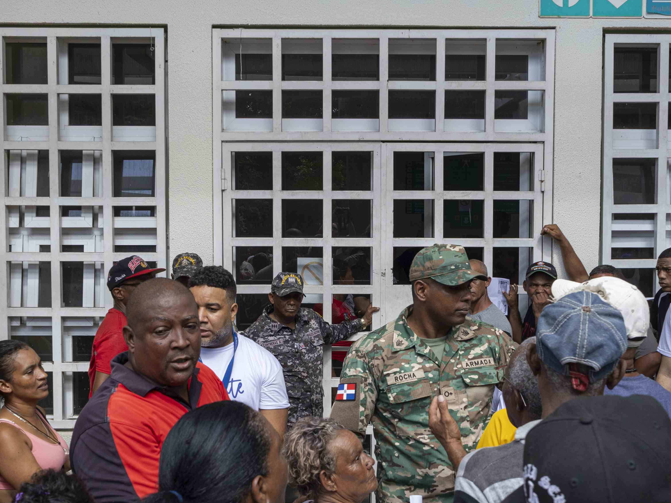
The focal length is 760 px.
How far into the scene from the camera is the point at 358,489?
2348 mm

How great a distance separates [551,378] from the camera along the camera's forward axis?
6.53ft

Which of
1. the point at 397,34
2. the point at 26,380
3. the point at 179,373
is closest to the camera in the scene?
the point at 179,373

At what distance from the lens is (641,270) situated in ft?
19.7

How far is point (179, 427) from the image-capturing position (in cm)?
187

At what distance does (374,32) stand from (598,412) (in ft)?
16.7

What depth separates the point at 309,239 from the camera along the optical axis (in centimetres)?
599

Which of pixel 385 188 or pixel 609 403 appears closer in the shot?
pixel 609 403

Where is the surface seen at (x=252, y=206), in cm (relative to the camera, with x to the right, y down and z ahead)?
(-65, -35, 602)

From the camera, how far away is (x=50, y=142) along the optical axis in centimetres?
592

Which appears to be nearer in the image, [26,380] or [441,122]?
[26,380]

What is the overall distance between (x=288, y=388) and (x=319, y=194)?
180 centimetres

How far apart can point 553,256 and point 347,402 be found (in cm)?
309

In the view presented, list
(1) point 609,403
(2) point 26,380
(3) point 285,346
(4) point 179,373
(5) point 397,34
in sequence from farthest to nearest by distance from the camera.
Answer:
(5) point 397,34 > (3) point 285,346 > (2) point 26,380 > (4) point 179,373 > (1) point 609,403

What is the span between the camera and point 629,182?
5.99 m

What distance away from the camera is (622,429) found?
1.15 m

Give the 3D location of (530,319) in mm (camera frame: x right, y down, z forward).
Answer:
(1443, 503, 5618)

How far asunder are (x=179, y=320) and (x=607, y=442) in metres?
1.72

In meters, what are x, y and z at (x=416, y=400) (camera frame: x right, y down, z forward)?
(0.36, 0.66, 3.36)

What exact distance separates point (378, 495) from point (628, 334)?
1690 mm

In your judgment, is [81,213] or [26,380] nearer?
[26,380]

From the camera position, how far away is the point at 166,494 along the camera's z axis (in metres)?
1.77

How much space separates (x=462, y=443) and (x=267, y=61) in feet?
12.4
